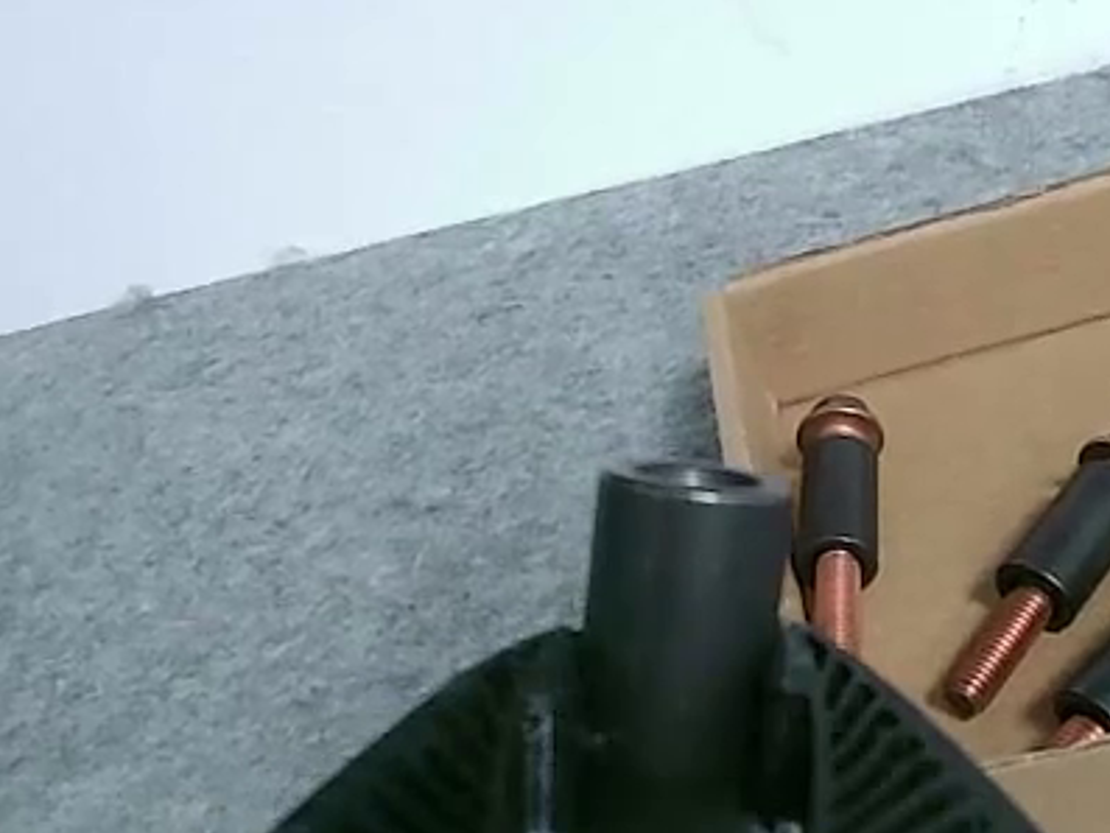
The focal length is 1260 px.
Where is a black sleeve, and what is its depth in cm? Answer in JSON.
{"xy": [680, 588], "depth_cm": 12.2}
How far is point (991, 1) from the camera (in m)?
0.423
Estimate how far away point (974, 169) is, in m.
0.404
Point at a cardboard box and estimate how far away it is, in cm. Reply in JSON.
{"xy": [1010, 294], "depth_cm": 31.6}
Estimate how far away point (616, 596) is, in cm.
12.4
